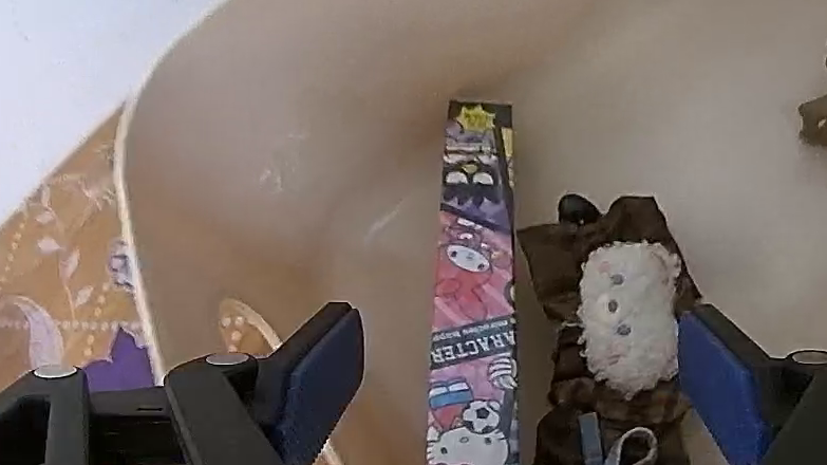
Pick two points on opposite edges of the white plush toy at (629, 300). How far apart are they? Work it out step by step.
Real span ≈ 4.5 cm
Edge pixels: (625, 396), (632, 242)
Span in the image = √((632 - 625)² + (396 - 242)²) = 154 px
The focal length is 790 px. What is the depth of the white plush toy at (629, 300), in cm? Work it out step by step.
Depth = focal length × real span / span in the image = 790 × 4.5 / 154 = 23.1 cm
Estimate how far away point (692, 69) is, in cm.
28.4
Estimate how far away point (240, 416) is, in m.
0.083
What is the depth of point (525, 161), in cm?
28.7
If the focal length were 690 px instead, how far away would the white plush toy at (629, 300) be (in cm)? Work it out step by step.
Depth = focal length × real span / span in the image = 690 × 4.5 / 154 = 20.2 cm
